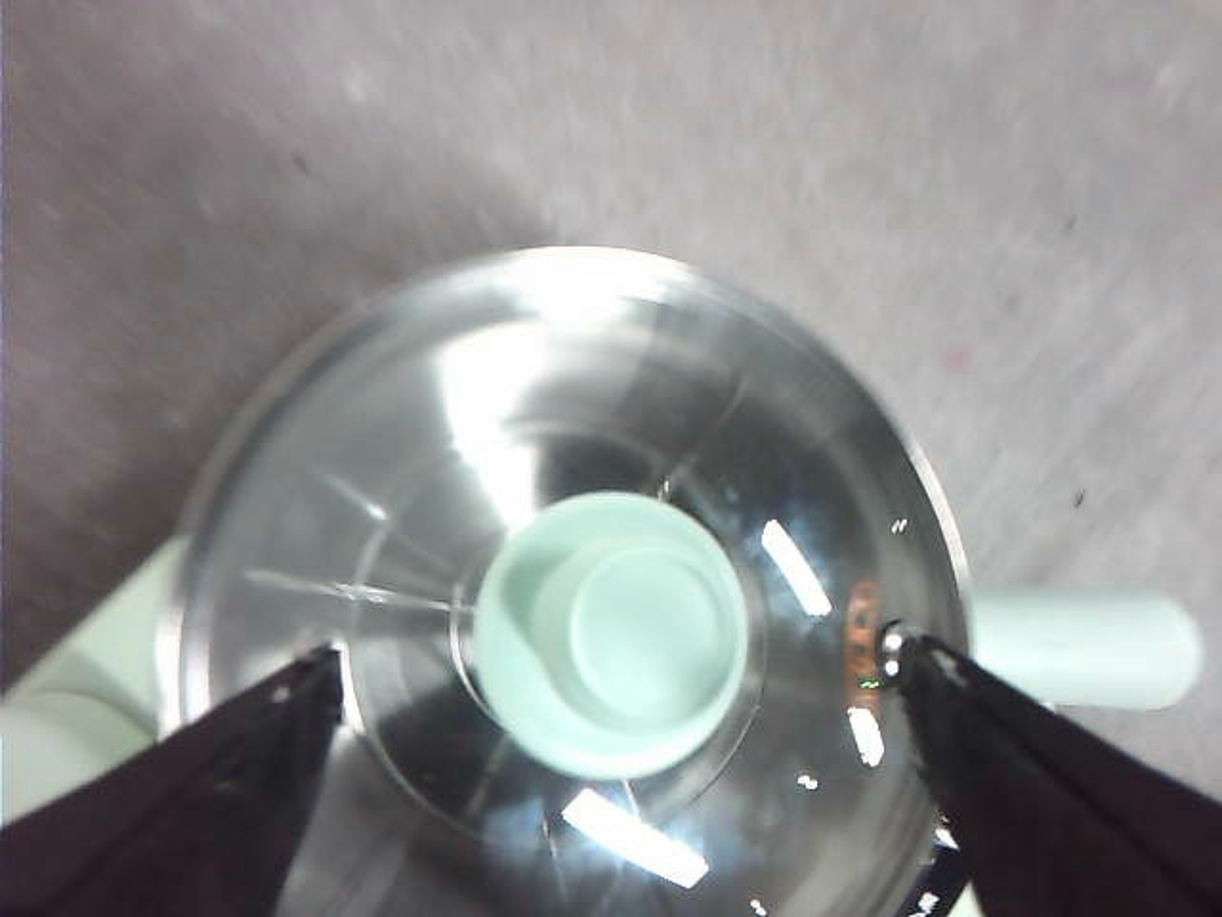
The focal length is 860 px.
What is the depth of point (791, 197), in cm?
36.0
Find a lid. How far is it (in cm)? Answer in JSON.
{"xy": [516, 383], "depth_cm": 18.8}
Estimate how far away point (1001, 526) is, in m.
0.352
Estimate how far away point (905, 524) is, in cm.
18.8
